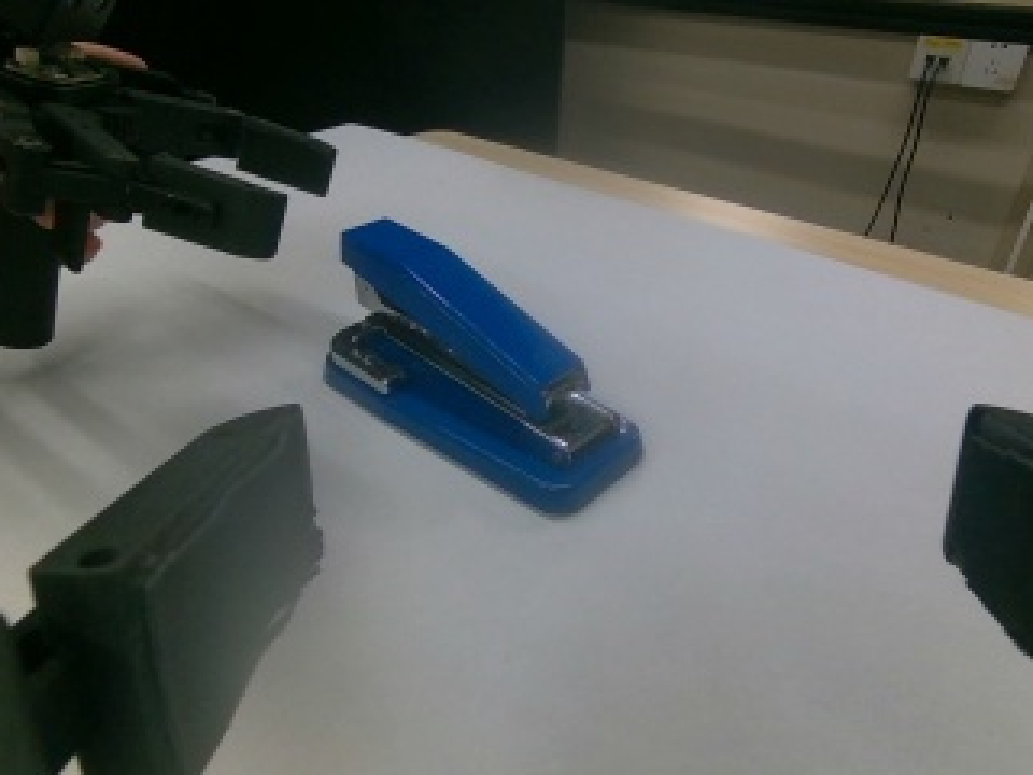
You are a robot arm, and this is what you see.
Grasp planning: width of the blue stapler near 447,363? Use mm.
Something like 57 mm.
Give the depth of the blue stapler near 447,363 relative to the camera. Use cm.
Looks like 25.5 cm.
